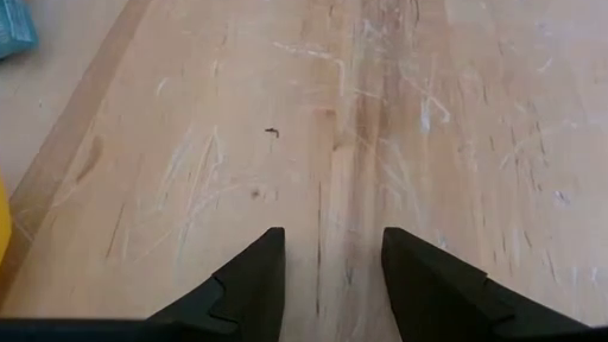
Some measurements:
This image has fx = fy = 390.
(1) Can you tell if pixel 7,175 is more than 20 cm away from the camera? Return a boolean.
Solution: false
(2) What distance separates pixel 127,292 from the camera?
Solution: 10.3 cm
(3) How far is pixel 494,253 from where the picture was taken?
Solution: 11.0 cm
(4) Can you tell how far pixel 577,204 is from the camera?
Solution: 11.9 cm
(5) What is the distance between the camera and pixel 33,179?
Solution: 12.1 cm
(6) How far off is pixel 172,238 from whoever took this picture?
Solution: 11.1 cm
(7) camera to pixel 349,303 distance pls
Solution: 10.2 cm
